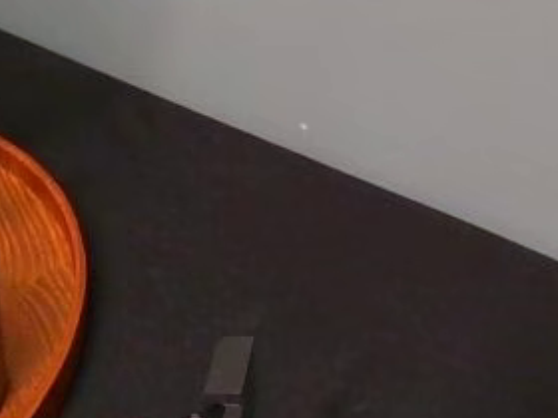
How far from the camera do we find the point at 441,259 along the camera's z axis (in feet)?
1.358

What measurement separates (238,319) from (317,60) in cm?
17.2

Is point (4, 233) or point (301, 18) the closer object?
point (4, 233)

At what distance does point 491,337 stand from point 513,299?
1.34 inches

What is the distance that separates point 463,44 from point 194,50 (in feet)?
0.607

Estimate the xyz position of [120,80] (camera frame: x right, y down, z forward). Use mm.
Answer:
(-108, -90, 554)

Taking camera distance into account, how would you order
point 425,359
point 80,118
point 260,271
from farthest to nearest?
point 80,118 > point 260,271 > point 425,359

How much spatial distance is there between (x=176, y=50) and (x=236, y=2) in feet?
0.206

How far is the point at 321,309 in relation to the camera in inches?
14.76

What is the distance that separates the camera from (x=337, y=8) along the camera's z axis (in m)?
0.440

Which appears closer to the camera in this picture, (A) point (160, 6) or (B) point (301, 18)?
(B) point (301, 18)

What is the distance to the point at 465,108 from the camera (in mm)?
423

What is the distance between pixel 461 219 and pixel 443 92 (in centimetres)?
7.5

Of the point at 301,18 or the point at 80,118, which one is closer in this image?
the point at 301,18

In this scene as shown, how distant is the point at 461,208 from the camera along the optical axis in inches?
17.78

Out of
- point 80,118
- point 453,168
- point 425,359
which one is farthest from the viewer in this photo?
point 80,118

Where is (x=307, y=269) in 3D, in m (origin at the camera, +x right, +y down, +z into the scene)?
(0.015, 0.030, 0.399)

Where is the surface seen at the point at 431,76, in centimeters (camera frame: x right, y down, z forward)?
(8.4, -7.4, 42.6)

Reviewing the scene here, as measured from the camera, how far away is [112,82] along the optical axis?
21.65 inches

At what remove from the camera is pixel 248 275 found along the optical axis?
0.392m

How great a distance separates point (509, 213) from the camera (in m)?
0.436

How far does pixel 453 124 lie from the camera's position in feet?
1.414

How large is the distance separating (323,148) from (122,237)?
5.55 inches
